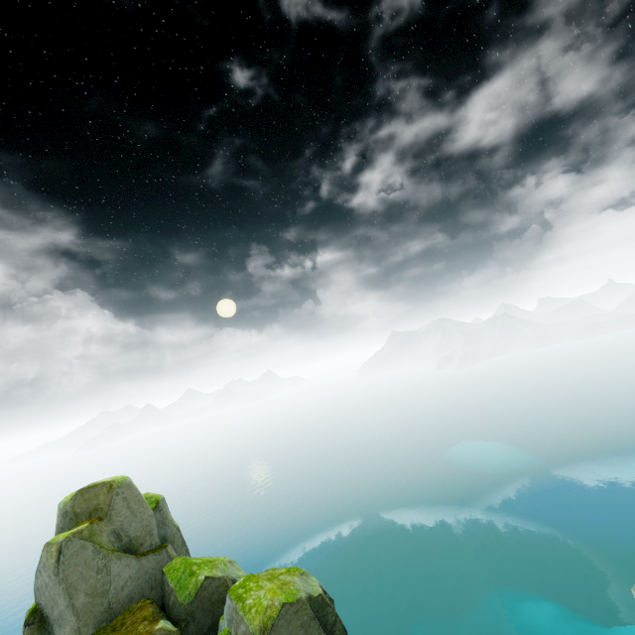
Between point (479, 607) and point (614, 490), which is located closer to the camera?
point (479, 607)

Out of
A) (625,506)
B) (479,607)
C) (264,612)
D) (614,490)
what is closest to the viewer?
(264,612)

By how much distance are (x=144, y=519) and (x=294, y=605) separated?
6.92 metres

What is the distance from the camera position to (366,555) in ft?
225

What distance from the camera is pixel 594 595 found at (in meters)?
45.7

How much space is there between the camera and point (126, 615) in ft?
30.3

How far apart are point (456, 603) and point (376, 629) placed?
45.8ft

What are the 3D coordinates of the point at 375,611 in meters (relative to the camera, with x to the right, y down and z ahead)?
(10.05, 50.96, 55.00)

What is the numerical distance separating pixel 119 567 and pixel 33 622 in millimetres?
2695

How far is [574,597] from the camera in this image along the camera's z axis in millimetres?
44781

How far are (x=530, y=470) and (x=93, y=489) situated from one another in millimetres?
96128

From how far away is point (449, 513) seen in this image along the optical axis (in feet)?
249

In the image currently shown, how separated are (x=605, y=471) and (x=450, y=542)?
3704cm

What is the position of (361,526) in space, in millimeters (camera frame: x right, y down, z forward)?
(10838, 51268, 77938)

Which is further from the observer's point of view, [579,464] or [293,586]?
[579,464]

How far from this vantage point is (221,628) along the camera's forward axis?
8578 mm

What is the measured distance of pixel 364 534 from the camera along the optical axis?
7425cm

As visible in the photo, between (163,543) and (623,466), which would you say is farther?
(623,466)

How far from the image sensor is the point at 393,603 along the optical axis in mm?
53750

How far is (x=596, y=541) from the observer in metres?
55.5

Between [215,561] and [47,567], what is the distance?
4.87 m

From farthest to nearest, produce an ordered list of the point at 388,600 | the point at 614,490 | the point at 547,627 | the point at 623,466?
the point at 623,466 > the point at 614,490 > the point at 388,600 > the point at 547,627

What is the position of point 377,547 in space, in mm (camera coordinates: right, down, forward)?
(13246, 50686, 70062)
